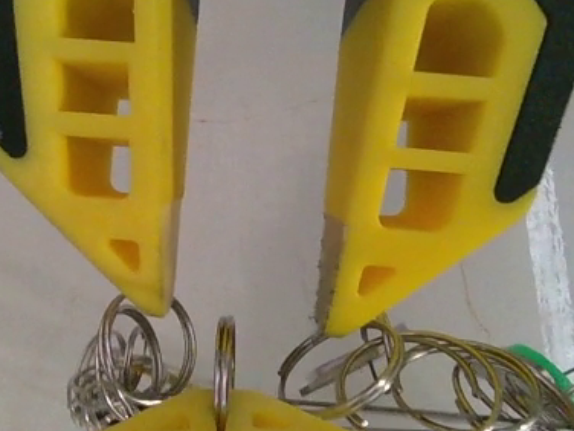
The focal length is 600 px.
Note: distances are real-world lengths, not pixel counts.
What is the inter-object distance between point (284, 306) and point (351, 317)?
0.558ft

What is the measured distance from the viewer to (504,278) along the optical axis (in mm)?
265

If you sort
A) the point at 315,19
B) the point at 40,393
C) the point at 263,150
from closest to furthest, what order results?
the point at 40,393
the point at 263,150
the point at 315,19

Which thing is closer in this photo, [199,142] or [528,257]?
[528,257]

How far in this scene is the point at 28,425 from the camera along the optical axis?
0.833 ft

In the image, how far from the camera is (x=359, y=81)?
3.67 inches

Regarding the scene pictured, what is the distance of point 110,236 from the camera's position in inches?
3.58

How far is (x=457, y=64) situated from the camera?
9.1 cm

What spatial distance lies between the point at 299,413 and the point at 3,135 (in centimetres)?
5.8

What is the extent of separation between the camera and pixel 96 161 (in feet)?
0.309

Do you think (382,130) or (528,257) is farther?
(528,257)

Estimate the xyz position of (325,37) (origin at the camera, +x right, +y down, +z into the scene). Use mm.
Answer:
(19, -90, 307)

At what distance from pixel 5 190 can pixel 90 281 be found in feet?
0.229

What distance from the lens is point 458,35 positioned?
0.088 metres

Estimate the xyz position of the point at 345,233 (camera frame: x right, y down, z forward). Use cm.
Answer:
(0.8, 0.3, 9.1)

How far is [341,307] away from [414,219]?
0.018 m

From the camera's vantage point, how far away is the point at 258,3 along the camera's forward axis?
31.6 cm

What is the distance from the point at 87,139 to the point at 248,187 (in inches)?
7.65

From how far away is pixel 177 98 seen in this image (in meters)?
0.094

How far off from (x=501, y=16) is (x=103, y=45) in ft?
0.171

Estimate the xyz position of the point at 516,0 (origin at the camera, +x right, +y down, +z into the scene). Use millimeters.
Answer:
(29, -27, 79)

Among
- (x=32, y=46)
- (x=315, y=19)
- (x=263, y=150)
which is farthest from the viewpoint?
(x=315, y=19)

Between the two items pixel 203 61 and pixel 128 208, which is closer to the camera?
pixel 128 208
